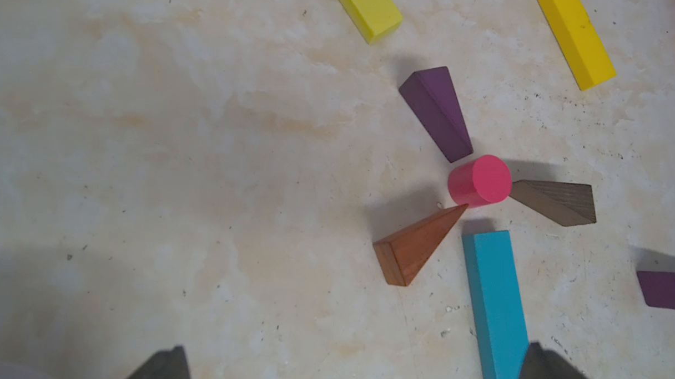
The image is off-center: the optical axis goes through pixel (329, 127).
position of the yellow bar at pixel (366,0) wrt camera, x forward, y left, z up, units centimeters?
(26.4, -1.6, 10.0)

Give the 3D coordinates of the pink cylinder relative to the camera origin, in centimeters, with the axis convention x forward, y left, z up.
(23.9, -8.8, -1.8)

